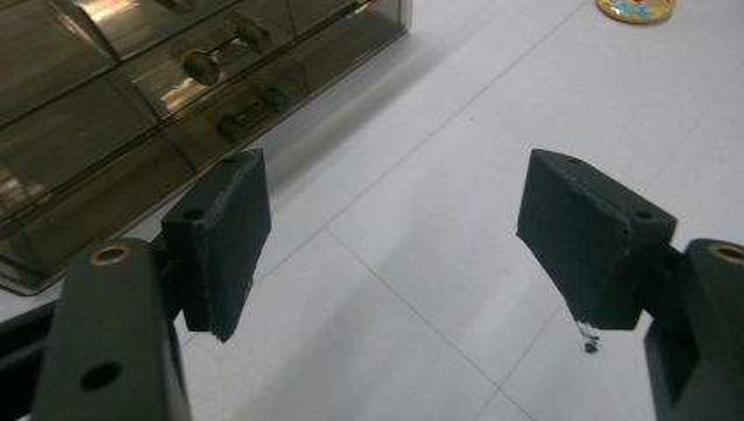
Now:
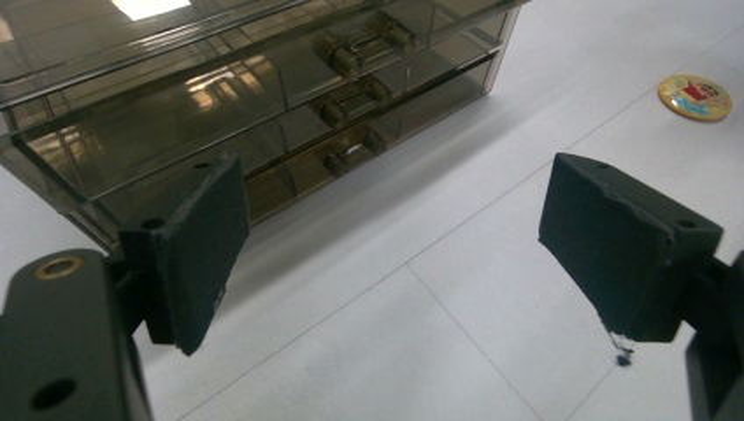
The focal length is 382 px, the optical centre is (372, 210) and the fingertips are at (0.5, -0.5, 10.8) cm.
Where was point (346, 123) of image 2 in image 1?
[229, 78]
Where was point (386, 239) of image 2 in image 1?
[301, 204]
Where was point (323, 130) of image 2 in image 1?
[200, 89]
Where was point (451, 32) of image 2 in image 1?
out of view
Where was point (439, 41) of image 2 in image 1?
out of view
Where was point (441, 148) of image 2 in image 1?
[359, 96]
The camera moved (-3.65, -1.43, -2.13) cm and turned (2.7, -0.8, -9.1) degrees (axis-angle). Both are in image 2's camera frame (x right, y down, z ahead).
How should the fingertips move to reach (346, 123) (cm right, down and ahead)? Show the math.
Match in image 1: (229, 78)
Lens distortion: small
Corrected for the turn = (229, 78) rotated by (-2.7, 0.8, 9.1) degrees = (258, 78)
Parallax in x = 258 - 346 = -88 px
Pixels from centre = 258 - 372 = -114 px
Depth = (focal length * move right - pixels from centre * move ahead) / parallax = (382 * (-3.65) - (-114) * (-2.13)) / (-88) = (-1394.3 - 242.82) / (-88) = -1637.12 / (-88) = 18.6 cm
Right of the camera = (x - centre x) * depth / focal length = (346 - 372) * 18.6 / 382 = -1.3 cm
Down from the camera = (y - centre y) * depth / focal length = (123 - 210) * 18.6 / 382 = -4.2 cm
From the fingertips = (right, down, depth) - fingertips = (-1.3, -4.2, 18.6) - (0.5, -0.5, 10.8) = (-1.8, -3.7, 7.8) cm
Between the fingers? no
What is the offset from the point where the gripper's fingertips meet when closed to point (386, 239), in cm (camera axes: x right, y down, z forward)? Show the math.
Match in image 1: (301, 204)
Lens distortion: small
Corrected for the turn = (301, 204) rotated by (-2.7, 0.8, 9.1) degrees = (307, 211)
Parallax in x = 307 - 386 = -79 px
Pixels from centre = 307 - 372 = -65 px
Depth = (focal length * move right - pixels from centre * move ahead) / parallax = (382 * (-3.65) - (-65) * (-2.13)) / (-79) = (-1394.3 - 138.45) / (-79) = -1532.75 / (-79) = 19.4 cm
Right of the camera = (x - centre x) * depth / focal length = (386 - 372) * 19.4 / 382 = 0.7 cm
Down from the camera = (y - centre y) * depth / focal length = (239 - 210) * 19.4 / 382 = 1.5 cm
From the fingertips = (right, down, depth) - fingertips = (0.7, 1.5, 19.4) - (0.5, -0.5, 10.8) = (0.2, 2.0, 8.6) cm
Between the fingers? no
